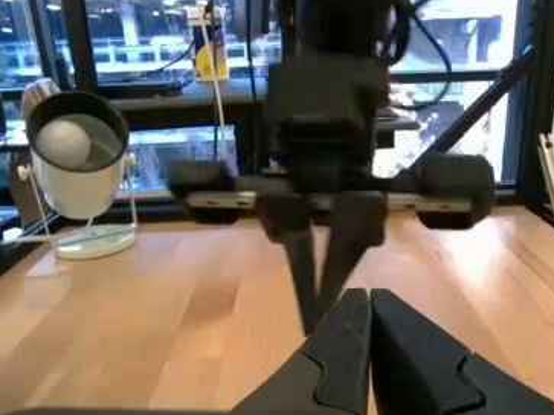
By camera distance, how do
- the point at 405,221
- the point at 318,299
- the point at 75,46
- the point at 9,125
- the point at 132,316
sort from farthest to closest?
the point at 9,125, the point at 75,46, the point at 405,221, the point at 132,316, the point at 318,299

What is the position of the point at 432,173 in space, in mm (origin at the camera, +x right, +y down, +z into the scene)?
(84, -18, 260)

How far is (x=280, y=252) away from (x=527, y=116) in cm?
42.1

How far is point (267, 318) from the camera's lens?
18.66 inches

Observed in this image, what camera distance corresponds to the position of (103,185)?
0.625 m

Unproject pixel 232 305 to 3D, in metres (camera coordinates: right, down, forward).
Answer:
(-0.044, 0.100, 0.503)

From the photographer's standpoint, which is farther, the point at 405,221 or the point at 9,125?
the point at 9,125

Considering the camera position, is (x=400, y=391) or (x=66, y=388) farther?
(x=66, y=388)

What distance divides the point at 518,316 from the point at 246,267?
0.989ft

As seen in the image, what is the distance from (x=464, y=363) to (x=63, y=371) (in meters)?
0.416

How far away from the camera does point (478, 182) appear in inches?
9.95

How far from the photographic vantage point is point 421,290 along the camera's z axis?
0.506 metres

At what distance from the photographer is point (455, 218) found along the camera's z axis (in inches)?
11.49

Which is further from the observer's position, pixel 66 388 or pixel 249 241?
pixel 249 241

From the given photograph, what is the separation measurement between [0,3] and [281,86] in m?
3.386

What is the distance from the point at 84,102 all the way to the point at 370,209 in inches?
19.19

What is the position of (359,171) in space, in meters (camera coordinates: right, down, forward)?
(0.048, -0.021, 0.283)

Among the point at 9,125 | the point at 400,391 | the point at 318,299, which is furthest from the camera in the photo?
the point at 9,125

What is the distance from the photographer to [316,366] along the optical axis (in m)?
0.070

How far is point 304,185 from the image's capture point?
0.931 ft

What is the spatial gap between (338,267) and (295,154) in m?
0.068

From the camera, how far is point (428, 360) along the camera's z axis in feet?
0.234

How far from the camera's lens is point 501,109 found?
2.447 ft
